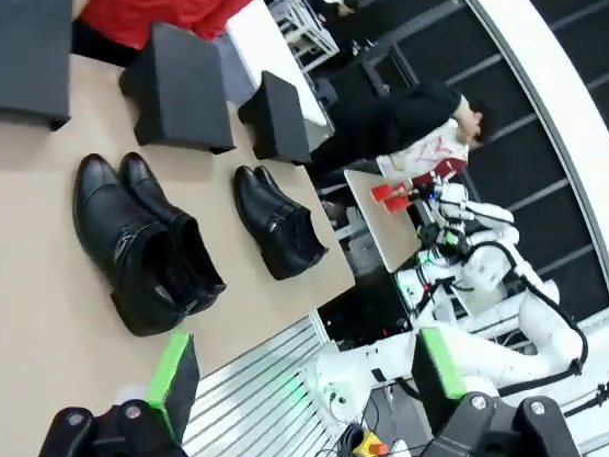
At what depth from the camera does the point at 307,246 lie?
853mm

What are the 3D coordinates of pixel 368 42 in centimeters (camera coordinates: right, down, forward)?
(80.9, -236.6, 462.9)

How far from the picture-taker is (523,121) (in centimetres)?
379.3

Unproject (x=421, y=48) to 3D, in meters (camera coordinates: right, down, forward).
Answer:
(1.400, -2.164, 4.313)

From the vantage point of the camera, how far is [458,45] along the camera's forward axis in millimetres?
4082

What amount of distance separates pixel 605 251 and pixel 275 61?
3805 mm

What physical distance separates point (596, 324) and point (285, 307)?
4200 mm

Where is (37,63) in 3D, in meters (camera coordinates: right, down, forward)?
(-0.353, -0.218, 0.409)

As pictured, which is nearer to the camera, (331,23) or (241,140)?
(241,140)

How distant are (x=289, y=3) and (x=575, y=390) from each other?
463.7 centimetres

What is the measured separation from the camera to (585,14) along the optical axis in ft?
10.13

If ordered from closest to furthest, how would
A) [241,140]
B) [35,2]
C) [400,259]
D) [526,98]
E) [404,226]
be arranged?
[35,2] → [241,140] → [400,259] → [404,226] → [526,98]

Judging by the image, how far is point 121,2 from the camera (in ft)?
2.22

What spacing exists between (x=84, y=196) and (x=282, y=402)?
664mm

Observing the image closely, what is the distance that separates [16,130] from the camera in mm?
434

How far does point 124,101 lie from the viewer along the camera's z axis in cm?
66.1

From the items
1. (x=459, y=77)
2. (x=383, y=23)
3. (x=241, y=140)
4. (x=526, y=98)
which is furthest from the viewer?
(x=383, y=23)

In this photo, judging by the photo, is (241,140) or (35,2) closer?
(35,2)

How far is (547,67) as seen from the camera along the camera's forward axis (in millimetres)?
3423

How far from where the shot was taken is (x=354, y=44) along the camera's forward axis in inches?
185.54

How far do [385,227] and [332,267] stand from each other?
1156 millimetres

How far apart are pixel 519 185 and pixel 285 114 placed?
366.8 cm

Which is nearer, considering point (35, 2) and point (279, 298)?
point (35, 2)
